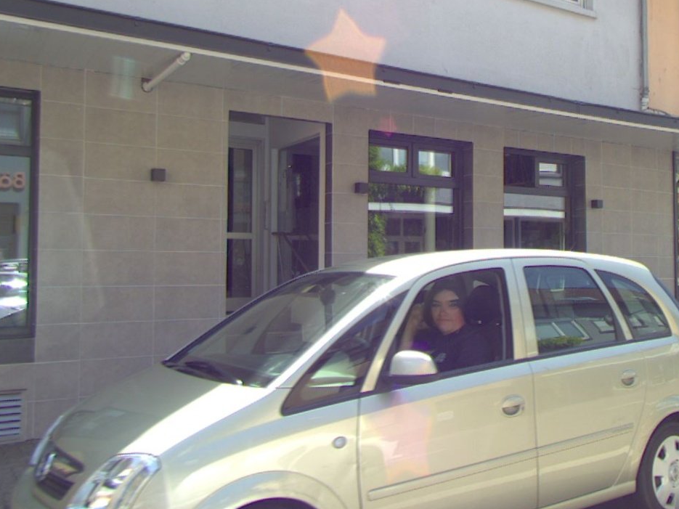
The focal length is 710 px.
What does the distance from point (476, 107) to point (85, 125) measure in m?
4.32

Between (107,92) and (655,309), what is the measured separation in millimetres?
4852

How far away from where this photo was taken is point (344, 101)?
7533 mm

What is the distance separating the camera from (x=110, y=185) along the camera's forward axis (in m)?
6.45

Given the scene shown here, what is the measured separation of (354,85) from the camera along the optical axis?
7496mm

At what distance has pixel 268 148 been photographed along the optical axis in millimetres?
8945

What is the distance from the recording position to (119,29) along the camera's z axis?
528 cm

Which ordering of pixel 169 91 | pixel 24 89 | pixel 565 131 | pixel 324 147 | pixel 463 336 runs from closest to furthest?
pixel 463 336 → pixel 24 89 → pixel 169 91 → pixel 324 147 → pixel 565 131

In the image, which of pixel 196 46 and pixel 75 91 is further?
pixel 75 91

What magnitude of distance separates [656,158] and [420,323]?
7.95m

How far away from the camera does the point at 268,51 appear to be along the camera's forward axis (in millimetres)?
5835

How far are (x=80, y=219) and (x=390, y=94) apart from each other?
3348 millimetres

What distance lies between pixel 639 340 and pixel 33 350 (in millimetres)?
4763

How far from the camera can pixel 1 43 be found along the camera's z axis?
5.99 metres

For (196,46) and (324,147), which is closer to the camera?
(196,46)

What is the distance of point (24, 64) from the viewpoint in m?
6.17

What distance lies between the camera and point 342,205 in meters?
7.55

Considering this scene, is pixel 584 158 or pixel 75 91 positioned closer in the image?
pixel 75 91

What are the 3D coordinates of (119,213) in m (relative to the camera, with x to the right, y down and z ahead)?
(-1.93, -0.35, 6.51)

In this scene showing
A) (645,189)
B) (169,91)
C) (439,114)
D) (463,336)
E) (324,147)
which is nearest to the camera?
(463,336)

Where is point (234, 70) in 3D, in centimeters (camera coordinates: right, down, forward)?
(-98, -167, 684)

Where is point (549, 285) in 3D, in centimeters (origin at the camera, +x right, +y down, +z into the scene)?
(122, 18, 408)

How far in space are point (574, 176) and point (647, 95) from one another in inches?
75.9
